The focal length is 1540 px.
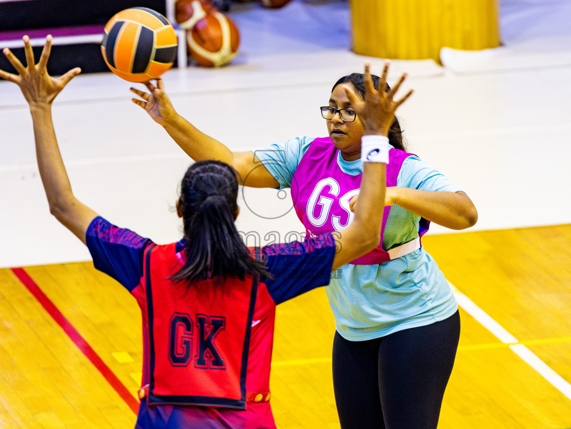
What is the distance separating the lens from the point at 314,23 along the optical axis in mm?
25565

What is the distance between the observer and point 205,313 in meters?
3.97

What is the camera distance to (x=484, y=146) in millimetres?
15073

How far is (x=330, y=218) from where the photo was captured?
17.2 ft

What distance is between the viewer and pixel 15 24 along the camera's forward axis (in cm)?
2054

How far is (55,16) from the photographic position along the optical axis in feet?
68.3

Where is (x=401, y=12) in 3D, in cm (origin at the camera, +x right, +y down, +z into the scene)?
(153, -265, 2026)

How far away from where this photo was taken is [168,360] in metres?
4.03

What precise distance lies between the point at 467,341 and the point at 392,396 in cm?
367

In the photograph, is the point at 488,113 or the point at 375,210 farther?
the point at 488,113

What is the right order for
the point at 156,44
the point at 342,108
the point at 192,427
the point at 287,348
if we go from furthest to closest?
1. the point at 287,348
2. the point at 156,44
3. the point at 342,108
4. the point at 192,427

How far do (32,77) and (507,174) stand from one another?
9.78 metres

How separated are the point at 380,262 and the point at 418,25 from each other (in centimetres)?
1535

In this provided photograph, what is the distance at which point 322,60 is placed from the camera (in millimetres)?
21175

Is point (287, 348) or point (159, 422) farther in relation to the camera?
point (287, 348)

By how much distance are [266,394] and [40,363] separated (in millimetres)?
4589

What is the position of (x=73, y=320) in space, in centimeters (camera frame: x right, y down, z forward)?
(-129, 64, 934)

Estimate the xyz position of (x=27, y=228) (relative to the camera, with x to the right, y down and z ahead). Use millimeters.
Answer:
(-2026, 113, 12083)

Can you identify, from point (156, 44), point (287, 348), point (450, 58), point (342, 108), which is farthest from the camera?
point (450, 58)

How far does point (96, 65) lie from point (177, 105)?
128 inches

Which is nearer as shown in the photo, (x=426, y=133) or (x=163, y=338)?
(x=163, y=338)

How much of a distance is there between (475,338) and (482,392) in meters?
1.02

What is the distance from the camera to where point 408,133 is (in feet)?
52.3
